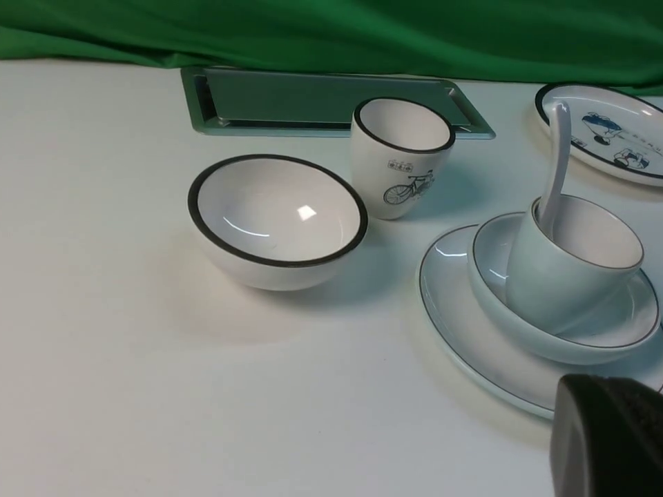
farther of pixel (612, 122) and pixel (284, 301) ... Pixel (612, 122).
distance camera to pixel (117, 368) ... 36 cm.
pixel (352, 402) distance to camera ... 36 cm.
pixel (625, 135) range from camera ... 68 cm.
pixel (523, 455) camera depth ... 35 cm.
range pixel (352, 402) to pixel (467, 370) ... 7 cm.
